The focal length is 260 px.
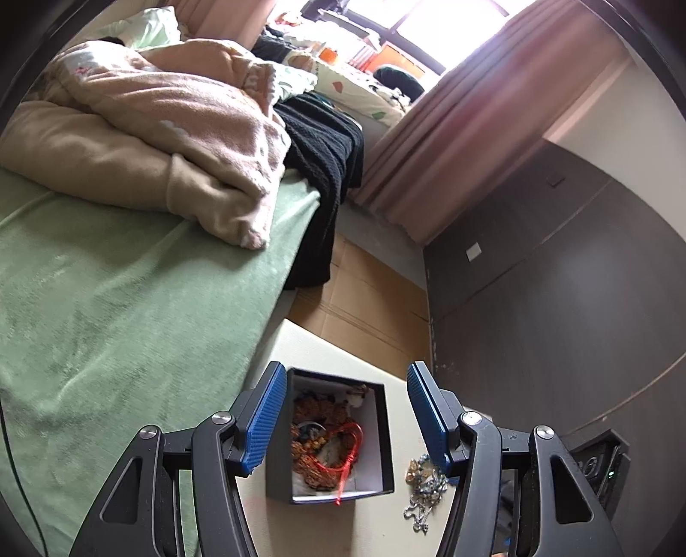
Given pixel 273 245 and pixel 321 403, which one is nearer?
pixel 321 403

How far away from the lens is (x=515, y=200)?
1091 mm

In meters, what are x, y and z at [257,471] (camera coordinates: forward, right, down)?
(0.185, -0.077, 0.151)

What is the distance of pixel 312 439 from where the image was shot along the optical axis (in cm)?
21.8

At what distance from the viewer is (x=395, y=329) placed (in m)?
1.109

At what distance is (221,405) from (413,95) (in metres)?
1.645

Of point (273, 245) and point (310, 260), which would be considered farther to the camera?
point (310, 260)

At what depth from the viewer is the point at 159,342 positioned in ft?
0.649

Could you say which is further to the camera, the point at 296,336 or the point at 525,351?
the point at 525,351

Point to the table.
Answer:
(300, 527)

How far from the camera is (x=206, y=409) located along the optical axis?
0.197m

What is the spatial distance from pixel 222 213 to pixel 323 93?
132.2 centimetres

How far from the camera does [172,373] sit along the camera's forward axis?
19.2 cm

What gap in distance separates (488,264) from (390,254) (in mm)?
550

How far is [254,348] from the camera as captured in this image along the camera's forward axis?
0.270m

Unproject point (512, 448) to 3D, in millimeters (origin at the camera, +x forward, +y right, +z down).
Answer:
(62, 53, 48)

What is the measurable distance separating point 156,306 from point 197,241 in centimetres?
10.2

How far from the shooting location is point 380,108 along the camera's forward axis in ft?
3.844
